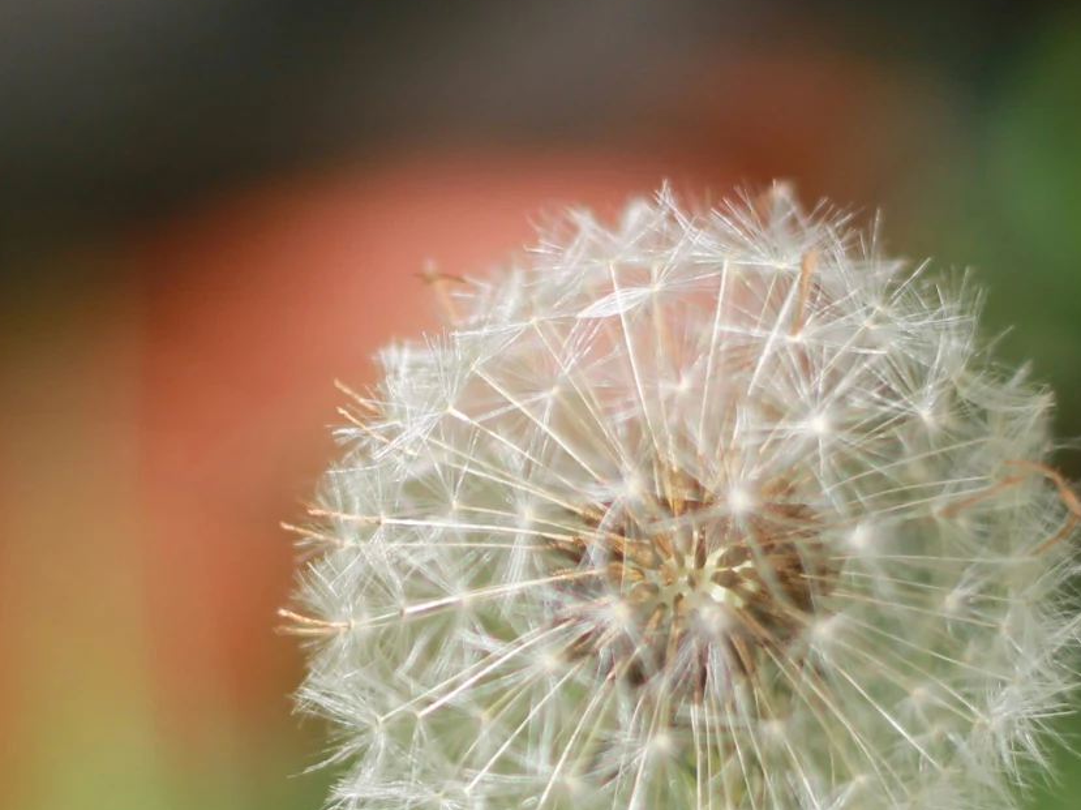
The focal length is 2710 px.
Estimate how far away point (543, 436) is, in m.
0.162
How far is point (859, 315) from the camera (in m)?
0.150
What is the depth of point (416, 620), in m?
0.170
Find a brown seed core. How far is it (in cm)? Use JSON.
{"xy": [691, 581], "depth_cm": 14.4}
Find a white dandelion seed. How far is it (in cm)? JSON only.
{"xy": [691, 594], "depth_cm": 14.4}
